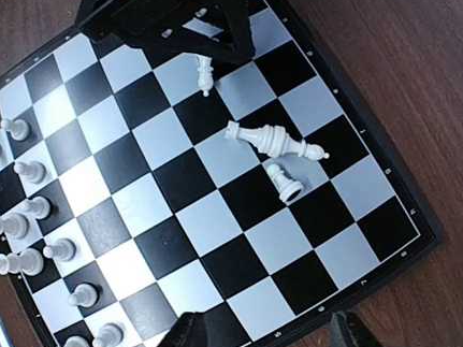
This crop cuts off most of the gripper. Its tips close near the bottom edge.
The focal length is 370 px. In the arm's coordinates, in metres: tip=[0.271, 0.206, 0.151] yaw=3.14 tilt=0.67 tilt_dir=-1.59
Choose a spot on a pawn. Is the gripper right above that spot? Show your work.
Pawn: at (16, 128)
Going straight down, the gripper lands at: (267, 278)
Offset right in the image ≈ -0.182 m
Offset up in the image ≈ 0.098 m
Image right, in the arm's axes = (cos(yaw), sin(yaw)) = (cos(3.14), sin(3.14)) = (-1.000, 0.002)
Image up, in the arm's axes = (-sin(yaw), cos(yaw)) = (-0.002, -1.000)
Move = offset right × image right + offset up × image up = -0.182 × (-1.000, 0.002) + 0.098 × (-0.002, -1.000) = (0.182, -0.098) m
Target = tip + move = (0.271, 0.206) + (0.182, -0.098) = (0.453, 0.108) m
Length of the move = √(0.182² + (-0.098)²) = 0.207 m
Lined up (within 0.02 m)? 0.207 ≥ 0.02, so no
